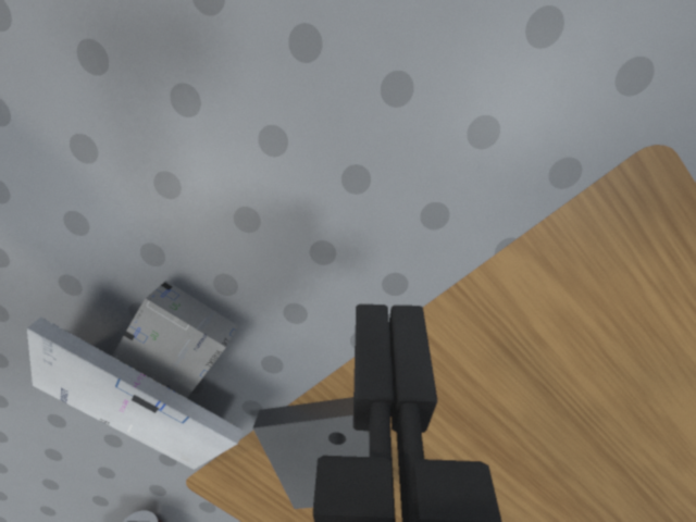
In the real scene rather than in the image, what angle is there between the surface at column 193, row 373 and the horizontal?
roughly 0°
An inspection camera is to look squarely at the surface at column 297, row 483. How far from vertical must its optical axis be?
roughly 0°
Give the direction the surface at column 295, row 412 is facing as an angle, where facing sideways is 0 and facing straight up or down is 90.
roughly 0°
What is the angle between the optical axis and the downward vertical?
roughly 25°
